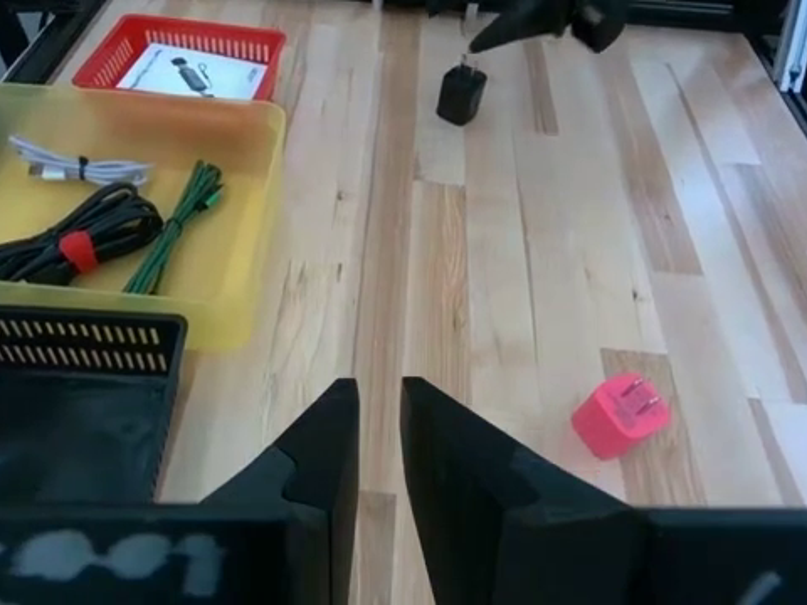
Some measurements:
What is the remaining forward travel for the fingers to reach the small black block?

~413 mm.

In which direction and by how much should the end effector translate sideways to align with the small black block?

Right: 100 mm.

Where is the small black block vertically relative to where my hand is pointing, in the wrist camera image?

Up: 70 mm.

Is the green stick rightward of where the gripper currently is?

No.

